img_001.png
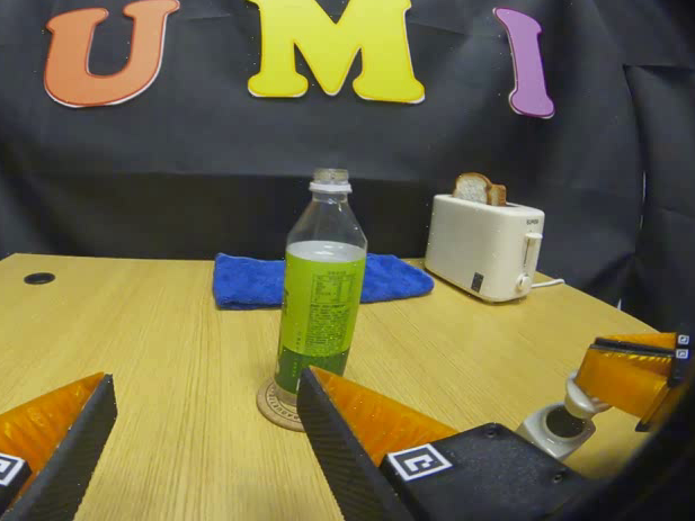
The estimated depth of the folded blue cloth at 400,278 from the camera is 55.1 centimeters.
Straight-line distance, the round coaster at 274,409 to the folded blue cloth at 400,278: 33.3 centimeters.
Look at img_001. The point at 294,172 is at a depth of 61.2 centimeters.
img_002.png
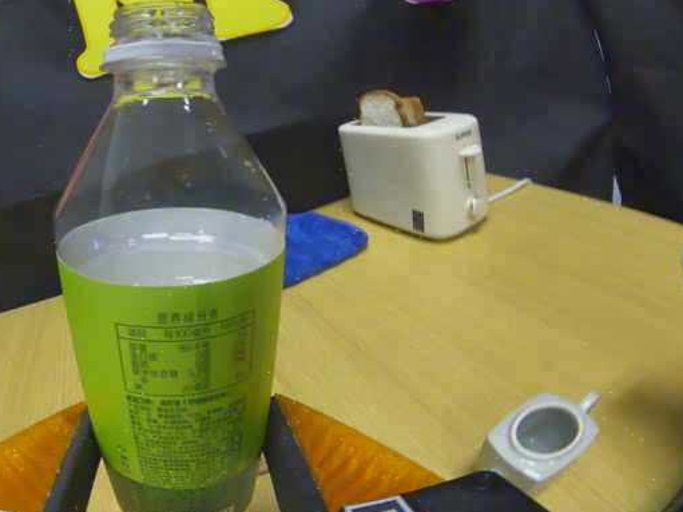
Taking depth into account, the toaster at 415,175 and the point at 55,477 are 50.3 centimeters apart.
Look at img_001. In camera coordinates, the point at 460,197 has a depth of 62.6 centimeters.
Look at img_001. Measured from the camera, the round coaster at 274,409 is 26.2 centimeters away.
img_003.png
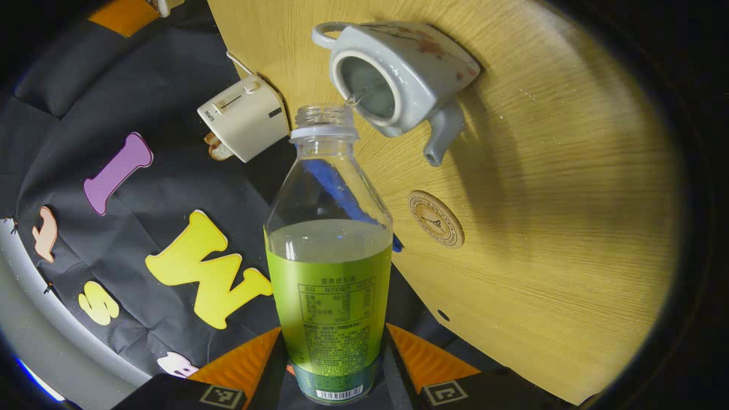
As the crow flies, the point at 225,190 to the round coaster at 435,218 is 53.3 centimeters.
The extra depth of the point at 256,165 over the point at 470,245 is 29.9 centimeters.
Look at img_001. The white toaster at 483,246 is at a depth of 53.5 centimeters.
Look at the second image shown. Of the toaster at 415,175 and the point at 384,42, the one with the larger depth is the point at 384,42.
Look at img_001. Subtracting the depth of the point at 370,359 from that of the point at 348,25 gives 21.0 centimeters.
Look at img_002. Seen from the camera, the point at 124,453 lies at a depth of 10.4 centimeters.
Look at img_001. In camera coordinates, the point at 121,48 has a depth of 46.2 centimeters.
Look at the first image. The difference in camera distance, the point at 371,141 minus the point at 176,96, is 12.4 centimeters.
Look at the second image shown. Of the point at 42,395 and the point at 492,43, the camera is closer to the point at 42,395.
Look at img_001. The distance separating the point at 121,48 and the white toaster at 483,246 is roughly 74.4 centimeters.
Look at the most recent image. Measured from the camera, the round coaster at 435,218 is 32.0 centimeters away.
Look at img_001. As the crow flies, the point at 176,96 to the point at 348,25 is 37.9 centimeters.
